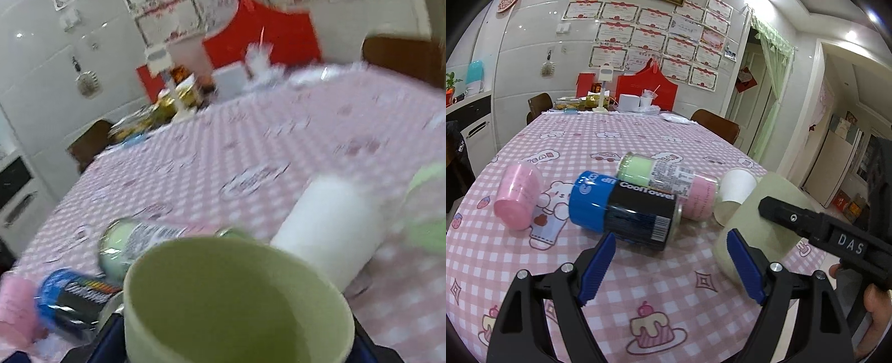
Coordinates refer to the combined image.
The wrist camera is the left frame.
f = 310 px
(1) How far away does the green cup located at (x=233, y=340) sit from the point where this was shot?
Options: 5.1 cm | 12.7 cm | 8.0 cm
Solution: 12.7 cm
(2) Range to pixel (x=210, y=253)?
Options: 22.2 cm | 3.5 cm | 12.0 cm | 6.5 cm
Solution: 12.0 cm
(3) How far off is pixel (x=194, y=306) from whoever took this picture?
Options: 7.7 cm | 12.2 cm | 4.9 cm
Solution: 12.2 cm
